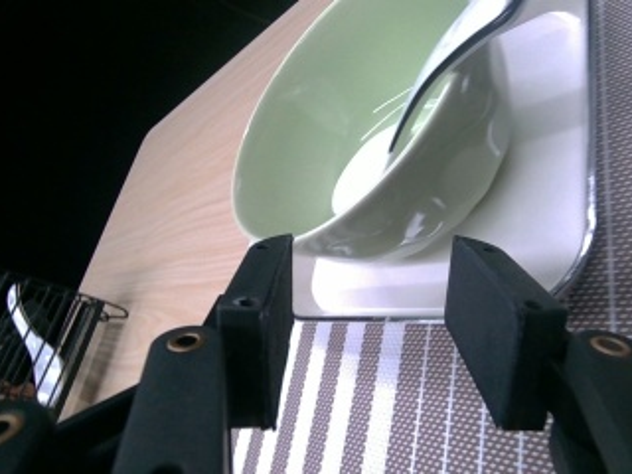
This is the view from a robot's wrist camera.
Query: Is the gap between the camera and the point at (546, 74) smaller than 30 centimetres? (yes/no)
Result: Yes
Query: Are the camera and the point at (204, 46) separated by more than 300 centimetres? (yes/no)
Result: No
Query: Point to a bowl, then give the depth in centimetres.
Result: (356, 129), 21.5 centimetres
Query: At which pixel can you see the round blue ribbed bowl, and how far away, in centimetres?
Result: No round blue ribbed bowl visible
